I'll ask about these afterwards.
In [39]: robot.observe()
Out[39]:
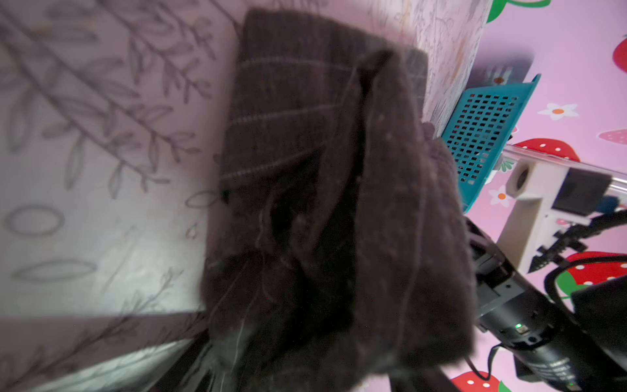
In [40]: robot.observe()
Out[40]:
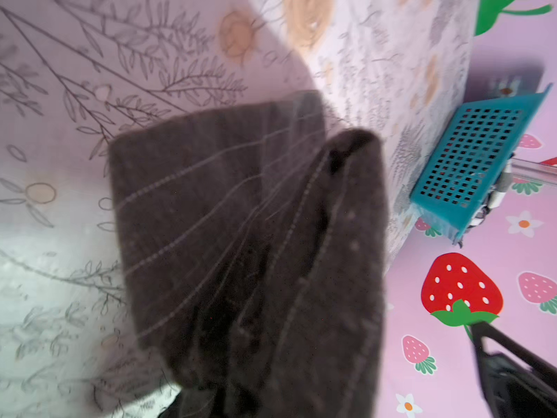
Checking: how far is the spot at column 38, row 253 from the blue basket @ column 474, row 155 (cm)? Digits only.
58.0
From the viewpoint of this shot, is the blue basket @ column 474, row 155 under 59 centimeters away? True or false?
true
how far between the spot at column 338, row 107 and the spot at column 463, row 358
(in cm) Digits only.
75.3
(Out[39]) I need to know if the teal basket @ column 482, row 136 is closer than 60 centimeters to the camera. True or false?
true
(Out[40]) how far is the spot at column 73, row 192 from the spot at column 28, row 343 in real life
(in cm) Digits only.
7.0
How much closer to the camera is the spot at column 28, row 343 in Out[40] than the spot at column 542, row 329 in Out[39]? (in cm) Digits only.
8.5
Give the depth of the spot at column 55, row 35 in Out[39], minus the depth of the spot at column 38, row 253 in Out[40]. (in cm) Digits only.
-4.9
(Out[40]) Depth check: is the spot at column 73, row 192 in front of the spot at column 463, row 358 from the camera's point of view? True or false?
true
